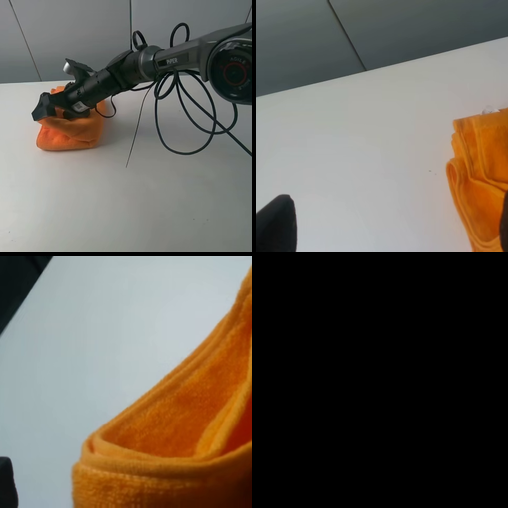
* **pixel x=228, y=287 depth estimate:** 7.7 in
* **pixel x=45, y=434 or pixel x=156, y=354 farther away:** pixel x=45, y=434
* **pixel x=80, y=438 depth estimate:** 9.9 in
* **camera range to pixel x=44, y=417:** 11.6 in
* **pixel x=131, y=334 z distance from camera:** 9.6 in
